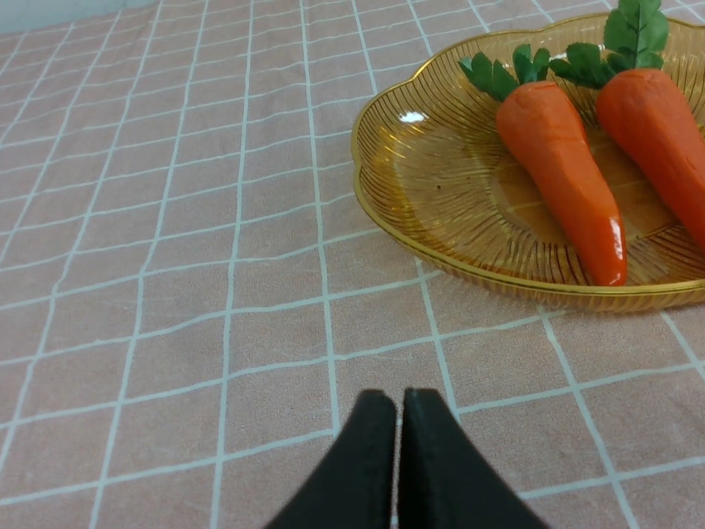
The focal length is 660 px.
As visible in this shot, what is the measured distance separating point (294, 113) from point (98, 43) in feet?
0.892

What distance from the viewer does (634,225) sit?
31.2cm

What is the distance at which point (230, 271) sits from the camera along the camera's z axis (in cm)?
34.4

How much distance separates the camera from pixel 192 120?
0.479 m

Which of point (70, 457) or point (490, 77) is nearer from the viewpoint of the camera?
point (70, 457)

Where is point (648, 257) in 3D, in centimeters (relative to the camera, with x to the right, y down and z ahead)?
(13.3, -0.3, 29.4)

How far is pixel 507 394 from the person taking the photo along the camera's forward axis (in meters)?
0.258

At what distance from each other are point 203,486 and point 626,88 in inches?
10.72

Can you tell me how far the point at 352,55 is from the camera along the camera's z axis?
0.509 metres

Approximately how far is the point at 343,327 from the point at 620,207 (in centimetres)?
14.9

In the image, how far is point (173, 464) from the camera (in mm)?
264

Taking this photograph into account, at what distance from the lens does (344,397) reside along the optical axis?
0.272 meters

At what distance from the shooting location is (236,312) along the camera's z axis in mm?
321

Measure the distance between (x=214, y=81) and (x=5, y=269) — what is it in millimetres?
218

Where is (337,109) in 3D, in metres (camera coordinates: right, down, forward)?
(-0.010, -0.105, 0.452)

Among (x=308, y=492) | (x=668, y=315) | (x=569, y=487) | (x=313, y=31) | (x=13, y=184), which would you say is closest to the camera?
(x=308, y=492)

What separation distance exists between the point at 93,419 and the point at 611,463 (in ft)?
0.687

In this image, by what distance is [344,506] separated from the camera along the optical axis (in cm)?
7.8

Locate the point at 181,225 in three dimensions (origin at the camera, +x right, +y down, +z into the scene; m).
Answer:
(-0.098, -0.022, 0.384)

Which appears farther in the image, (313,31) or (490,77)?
(313,31)

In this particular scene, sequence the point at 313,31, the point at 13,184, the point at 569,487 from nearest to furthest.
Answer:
the point at 569,487
the point at 13,184
the point at 313,31

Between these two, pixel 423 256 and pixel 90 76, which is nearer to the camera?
pixel 423 256

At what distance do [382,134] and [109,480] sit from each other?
221 mm
